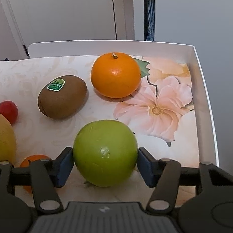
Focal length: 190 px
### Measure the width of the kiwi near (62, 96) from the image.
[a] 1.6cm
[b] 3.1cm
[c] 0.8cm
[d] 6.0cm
d

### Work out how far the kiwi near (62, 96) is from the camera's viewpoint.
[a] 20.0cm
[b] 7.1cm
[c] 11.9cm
a

